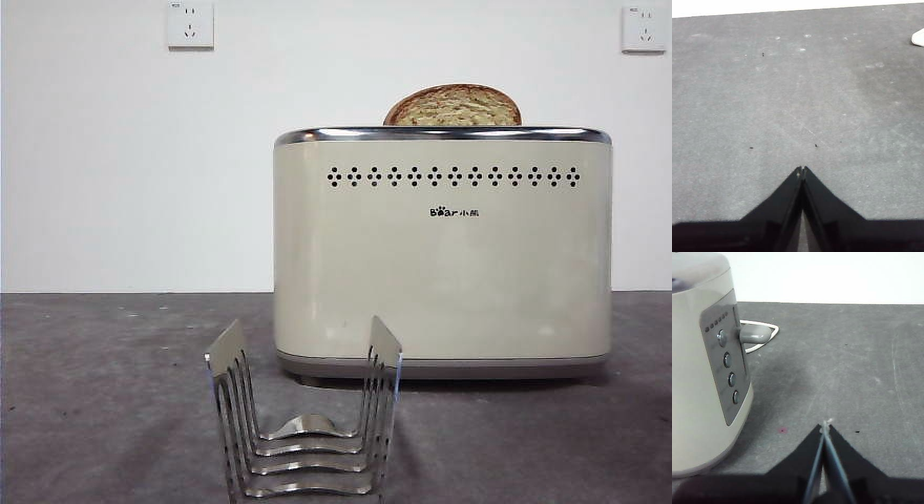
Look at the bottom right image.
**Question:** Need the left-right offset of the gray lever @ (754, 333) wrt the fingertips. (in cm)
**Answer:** Left: 7.5 cm

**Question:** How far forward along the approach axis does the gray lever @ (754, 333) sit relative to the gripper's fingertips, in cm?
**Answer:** 13.5 cm

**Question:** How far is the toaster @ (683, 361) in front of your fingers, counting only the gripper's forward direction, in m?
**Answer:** 0.050 m

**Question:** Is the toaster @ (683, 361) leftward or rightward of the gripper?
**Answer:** Left

